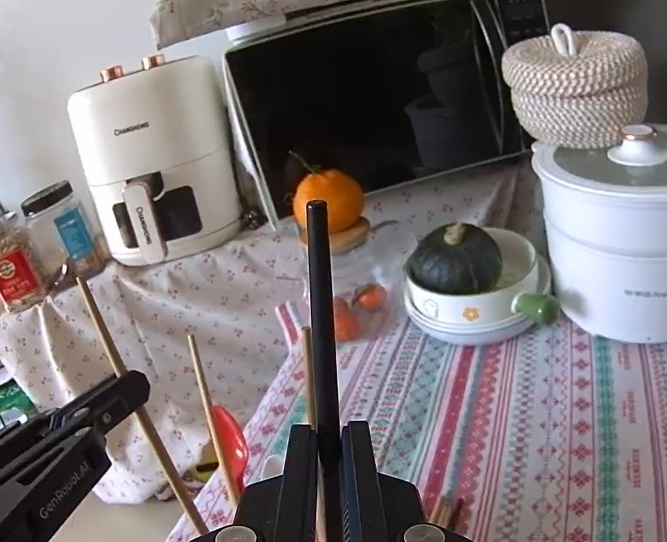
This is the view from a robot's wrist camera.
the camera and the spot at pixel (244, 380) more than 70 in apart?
No
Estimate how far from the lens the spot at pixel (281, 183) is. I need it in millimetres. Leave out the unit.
682
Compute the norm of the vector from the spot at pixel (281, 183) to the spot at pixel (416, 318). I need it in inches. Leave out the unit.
10.3
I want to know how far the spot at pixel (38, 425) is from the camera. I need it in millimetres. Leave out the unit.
216
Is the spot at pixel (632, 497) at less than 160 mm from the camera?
No
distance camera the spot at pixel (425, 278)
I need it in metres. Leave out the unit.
0.553
